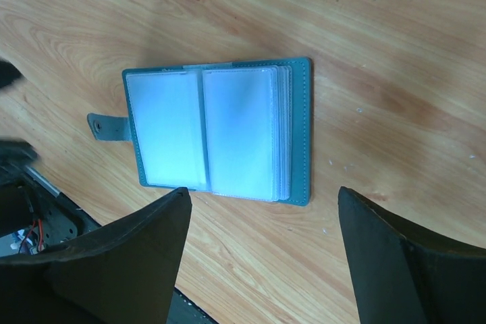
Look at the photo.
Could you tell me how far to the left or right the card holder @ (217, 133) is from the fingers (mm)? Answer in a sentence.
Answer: Measured sideways from the fingers, the position of the card holder @ (217, 133) is 29 mm left.
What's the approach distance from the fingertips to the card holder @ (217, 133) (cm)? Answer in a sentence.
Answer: The forward offset of the card holder @ (217, 133) from the gripper's fingertips along the gripper's axis is 7.3 cm.
